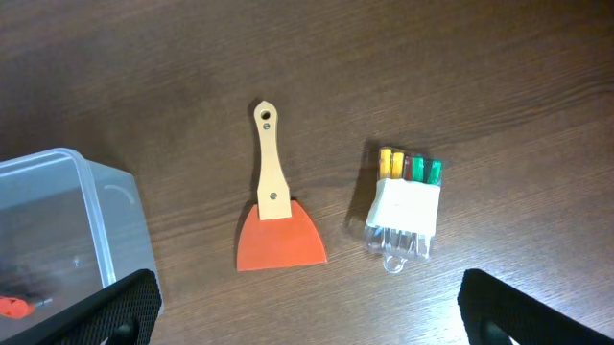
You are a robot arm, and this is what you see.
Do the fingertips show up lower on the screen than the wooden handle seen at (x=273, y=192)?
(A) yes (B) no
A

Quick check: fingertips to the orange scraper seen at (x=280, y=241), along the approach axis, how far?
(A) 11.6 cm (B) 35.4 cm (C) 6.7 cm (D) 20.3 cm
D

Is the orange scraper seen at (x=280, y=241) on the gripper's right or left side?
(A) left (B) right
A

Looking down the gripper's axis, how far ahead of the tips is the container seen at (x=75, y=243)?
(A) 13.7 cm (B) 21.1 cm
B

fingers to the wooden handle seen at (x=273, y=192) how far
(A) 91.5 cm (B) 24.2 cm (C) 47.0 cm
B

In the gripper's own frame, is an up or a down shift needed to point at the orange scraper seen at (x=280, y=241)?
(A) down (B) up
A

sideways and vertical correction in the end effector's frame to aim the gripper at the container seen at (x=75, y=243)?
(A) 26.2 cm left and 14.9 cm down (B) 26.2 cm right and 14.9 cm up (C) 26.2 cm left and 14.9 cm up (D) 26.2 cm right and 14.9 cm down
A

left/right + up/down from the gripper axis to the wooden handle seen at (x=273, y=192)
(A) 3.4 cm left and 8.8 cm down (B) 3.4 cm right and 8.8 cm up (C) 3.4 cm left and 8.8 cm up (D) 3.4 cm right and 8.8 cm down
A

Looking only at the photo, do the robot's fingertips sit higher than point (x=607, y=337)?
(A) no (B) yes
B

